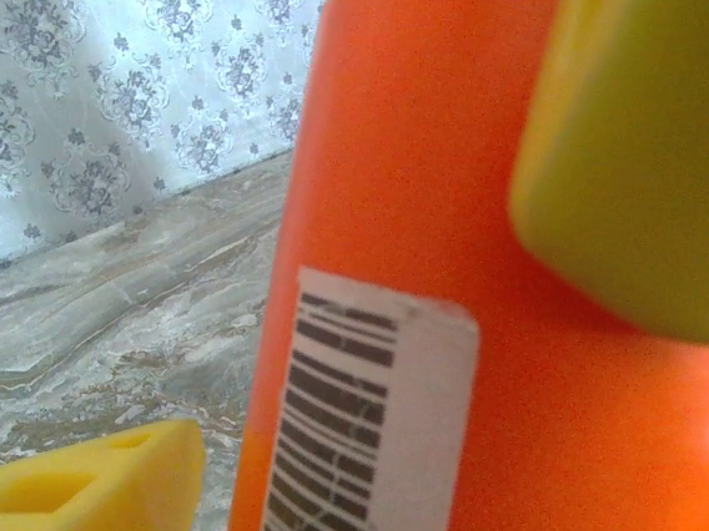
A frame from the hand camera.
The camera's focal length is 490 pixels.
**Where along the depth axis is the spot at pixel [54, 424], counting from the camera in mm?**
approx. 283 millimetres

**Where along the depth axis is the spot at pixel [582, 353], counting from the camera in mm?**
approx. 33 millimetres

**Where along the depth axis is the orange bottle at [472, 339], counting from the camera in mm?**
approx. 35 millimetres

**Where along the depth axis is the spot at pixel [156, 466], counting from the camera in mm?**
approx. 72 millimetres

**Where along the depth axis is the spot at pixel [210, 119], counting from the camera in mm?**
approx. 501 millimetres

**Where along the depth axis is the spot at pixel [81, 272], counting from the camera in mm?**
approx. 398 millimetres

